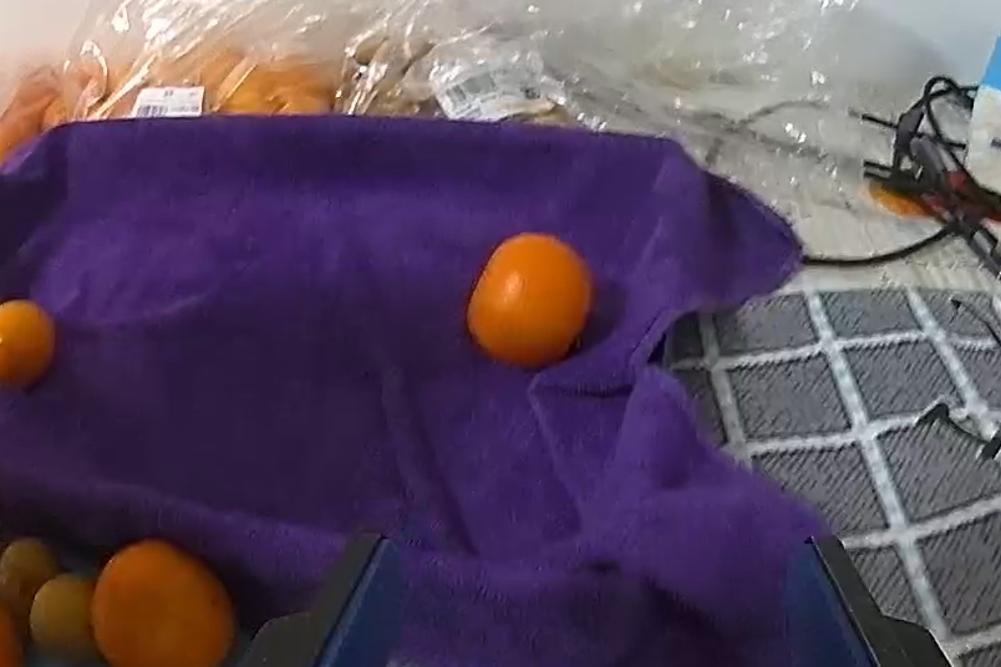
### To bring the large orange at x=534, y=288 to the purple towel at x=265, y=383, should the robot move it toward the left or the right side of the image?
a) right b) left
b)

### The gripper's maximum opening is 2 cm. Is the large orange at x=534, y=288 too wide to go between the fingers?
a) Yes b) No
a)

